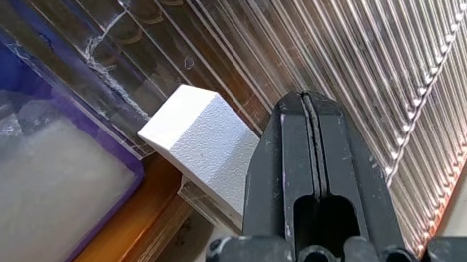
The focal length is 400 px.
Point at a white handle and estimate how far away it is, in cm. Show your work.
Location: (198, 138)
Opposite edges: (189, 179), (242, 122)
Size in pixels = sqrt((242 - 189)**2 + (179 - 122)**2) = 78 px
Physical size ~ 1.9 cm
Depth = focal length * physical size / size in pixels = 400 * 1.9 / 78 = 9.7 cm
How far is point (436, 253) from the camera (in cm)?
6.6
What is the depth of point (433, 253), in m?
0.07
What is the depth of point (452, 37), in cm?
24.5
